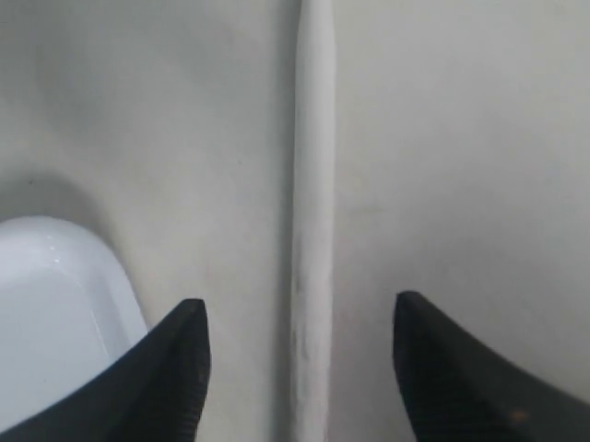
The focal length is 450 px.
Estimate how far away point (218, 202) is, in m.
0.173
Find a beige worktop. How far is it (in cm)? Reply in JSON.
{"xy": [461, 138], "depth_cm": 18.1}
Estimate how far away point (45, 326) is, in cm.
16.3
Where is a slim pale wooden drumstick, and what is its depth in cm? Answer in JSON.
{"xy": [313, 185], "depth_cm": 17.4}
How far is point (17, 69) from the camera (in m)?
0.172
